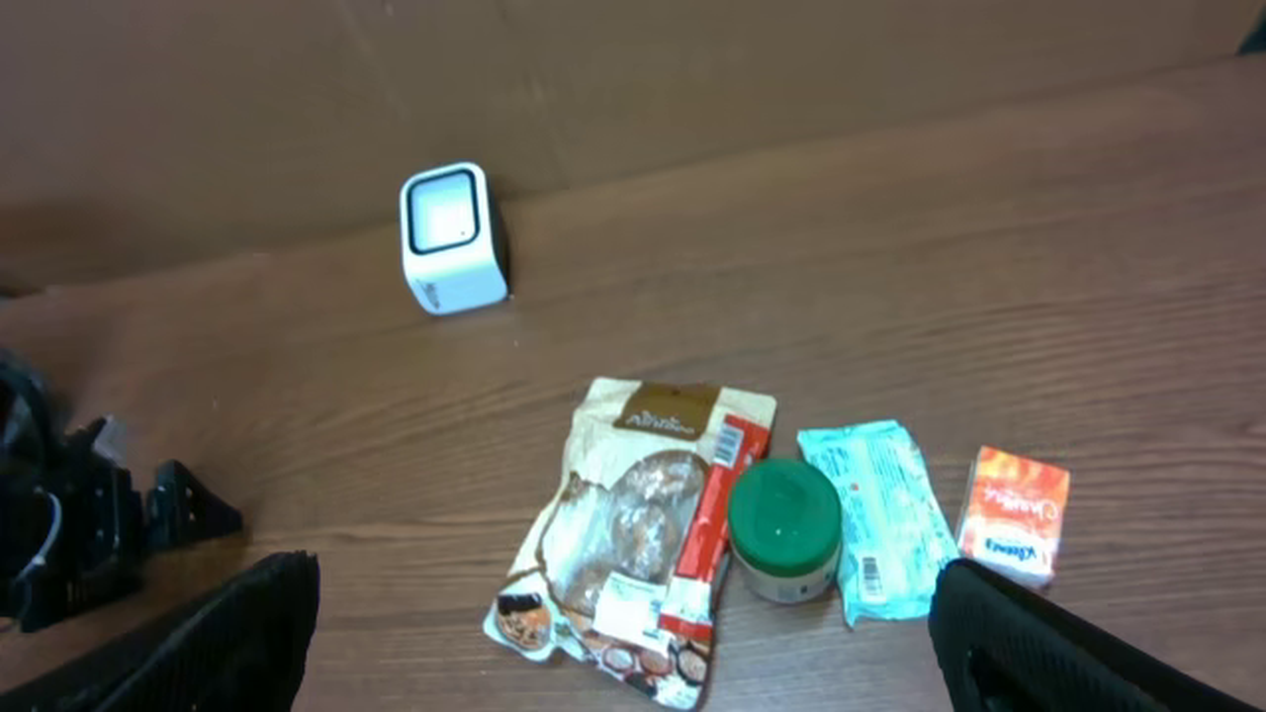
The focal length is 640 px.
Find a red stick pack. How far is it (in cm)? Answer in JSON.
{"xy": [697, 533], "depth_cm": 41.9}
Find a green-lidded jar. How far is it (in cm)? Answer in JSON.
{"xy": [786, 525], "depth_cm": 36.3}
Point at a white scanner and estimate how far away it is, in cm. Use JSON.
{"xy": [452, 236], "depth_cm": 60.6}
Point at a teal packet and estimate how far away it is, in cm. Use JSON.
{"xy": [881, 517], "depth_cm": 41.1}
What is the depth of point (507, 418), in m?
0.55
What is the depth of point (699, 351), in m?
0.55
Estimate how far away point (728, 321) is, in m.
0.56
